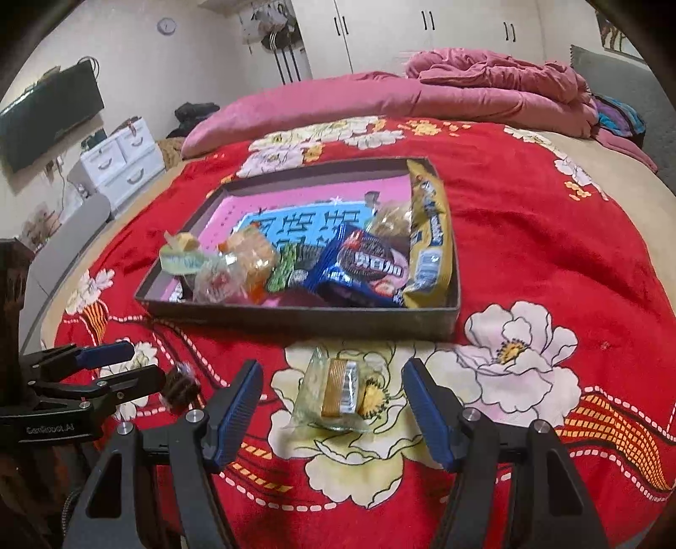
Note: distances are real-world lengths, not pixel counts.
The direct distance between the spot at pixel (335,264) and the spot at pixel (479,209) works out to 16.8 centimeters.
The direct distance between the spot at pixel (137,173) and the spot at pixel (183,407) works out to 166.3 centimeters.
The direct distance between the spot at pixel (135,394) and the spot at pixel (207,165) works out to 57.2 centimeters.
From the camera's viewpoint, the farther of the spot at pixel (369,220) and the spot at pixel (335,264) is the spot at pixel (369,220).
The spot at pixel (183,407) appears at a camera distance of 16.4 centimeters.
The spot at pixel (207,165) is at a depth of 51.1 centimeters.
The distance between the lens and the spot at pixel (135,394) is 11.8 centimeters.
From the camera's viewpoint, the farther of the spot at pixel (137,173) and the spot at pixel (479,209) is the spot at pixel (137,173).
